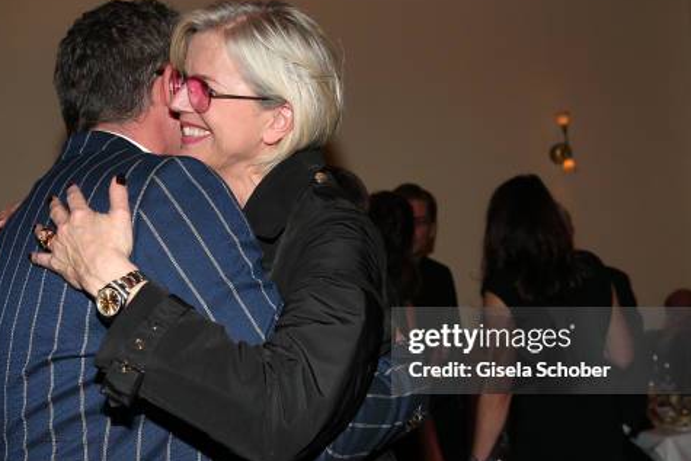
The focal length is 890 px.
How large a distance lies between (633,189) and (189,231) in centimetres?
675

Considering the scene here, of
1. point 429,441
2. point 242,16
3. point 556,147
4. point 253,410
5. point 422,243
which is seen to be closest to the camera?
point 253,410

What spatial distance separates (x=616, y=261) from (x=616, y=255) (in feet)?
0.16

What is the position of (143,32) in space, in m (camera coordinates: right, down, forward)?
(-0.37, -0.36, 1.61)

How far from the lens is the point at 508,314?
3.48m

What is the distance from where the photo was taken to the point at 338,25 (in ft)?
21.0

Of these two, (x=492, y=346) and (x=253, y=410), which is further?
(x=492, y=346)

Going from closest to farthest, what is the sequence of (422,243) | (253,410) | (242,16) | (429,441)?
(253,410)
(242,16)
(429,441)
(422,243)

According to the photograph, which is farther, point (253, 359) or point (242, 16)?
point (242, 16)

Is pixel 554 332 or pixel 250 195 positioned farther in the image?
pixel 554 332

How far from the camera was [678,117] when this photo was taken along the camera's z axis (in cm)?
770

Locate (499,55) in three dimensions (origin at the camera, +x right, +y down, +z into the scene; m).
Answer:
(1.19, -1.35, 6.95)

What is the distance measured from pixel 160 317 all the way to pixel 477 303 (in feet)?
18.3

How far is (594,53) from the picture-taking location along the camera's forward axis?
7355mm

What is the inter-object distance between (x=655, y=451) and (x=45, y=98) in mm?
4148

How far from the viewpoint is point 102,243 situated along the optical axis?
1201 millimetres

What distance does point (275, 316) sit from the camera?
1277 mm

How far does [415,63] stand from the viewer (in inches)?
262

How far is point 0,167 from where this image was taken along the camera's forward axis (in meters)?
5.54

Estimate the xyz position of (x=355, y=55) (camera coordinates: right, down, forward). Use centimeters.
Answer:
(7, -127, 647)

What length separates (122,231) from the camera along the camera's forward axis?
1215 millimetres

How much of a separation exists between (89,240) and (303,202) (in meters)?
0.38

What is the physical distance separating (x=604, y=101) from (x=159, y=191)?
261 inches
